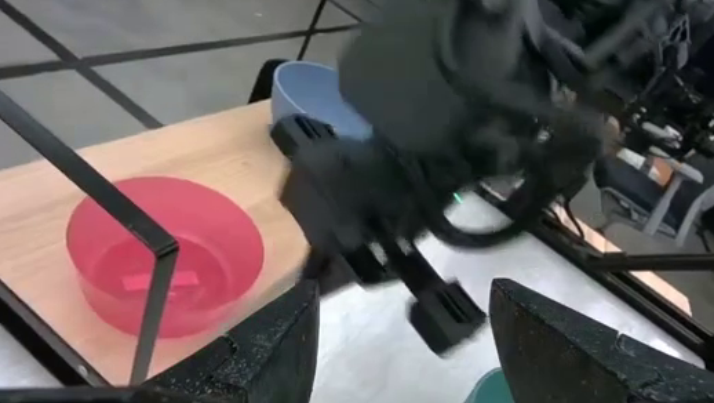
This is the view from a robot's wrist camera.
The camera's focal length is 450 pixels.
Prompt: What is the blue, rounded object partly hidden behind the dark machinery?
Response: It is a blue bowl.

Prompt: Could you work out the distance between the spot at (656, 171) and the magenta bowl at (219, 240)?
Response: 305.0 centimeters

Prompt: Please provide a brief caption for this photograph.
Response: Blurred robotic equipment above a work surface

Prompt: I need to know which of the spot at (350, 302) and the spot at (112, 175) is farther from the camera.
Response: The spot at (350, 302)

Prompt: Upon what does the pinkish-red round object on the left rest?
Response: A light wooden surface

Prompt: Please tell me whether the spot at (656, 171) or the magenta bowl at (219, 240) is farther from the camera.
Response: The spot at (656, 171)

